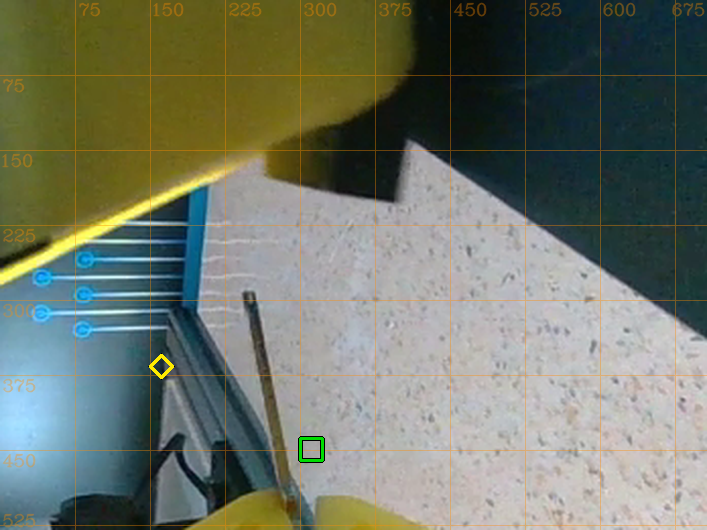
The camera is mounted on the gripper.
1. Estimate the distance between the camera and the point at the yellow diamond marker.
32.2 inches
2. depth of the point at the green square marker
17.9 inches
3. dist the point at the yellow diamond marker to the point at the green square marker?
15.8 inches
